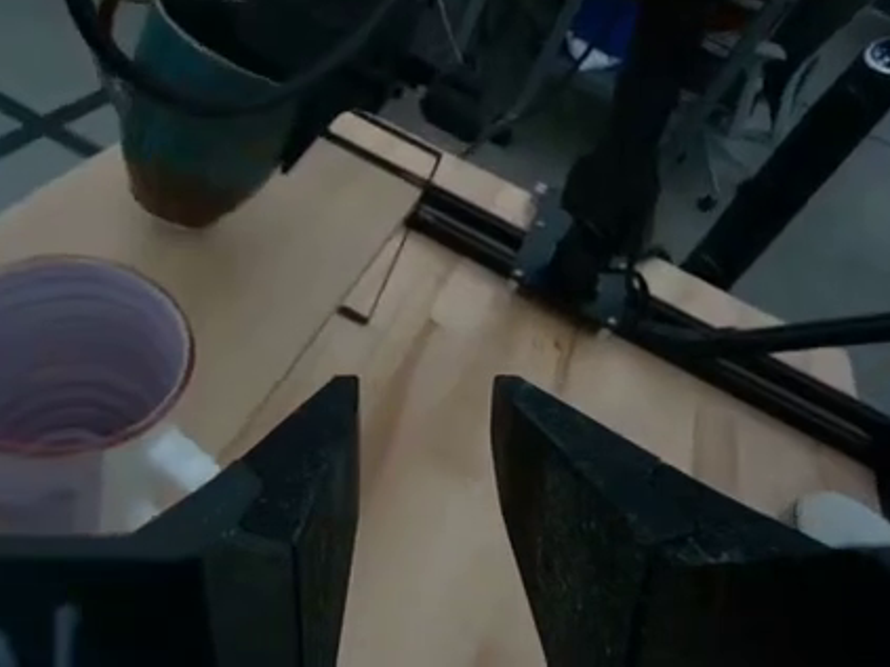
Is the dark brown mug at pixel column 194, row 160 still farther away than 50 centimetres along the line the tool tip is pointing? No
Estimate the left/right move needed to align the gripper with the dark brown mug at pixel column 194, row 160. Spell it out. Left by eleven centimetres
